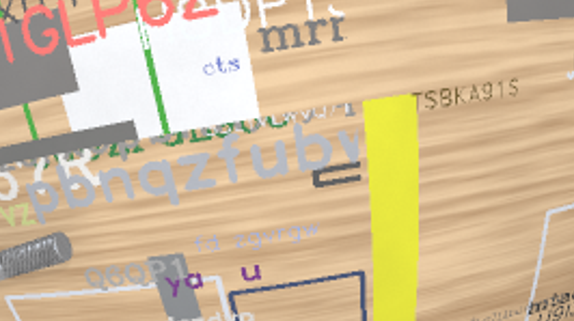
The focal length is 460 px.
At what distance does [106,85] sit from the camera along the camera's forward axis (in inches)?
5.74

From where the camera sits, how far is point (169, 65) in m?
0.15

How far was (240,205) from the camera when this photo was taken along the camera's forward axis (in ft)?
0.55

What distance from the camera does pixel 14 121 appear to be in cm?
14.7

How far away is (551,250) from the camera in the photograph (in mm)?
194

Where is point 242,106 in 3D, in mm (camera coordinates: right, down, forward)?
(-15, -18, 154)

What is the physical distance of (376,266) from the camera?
0.18 meters

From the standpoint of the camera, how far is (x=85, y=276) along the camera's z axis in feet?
0.57

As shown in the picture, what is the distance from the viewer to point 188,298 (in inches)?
7.19

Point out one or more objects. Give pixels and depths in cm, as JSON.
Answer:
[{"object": "bolt", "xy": [7, 263], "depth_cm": 15.3}]
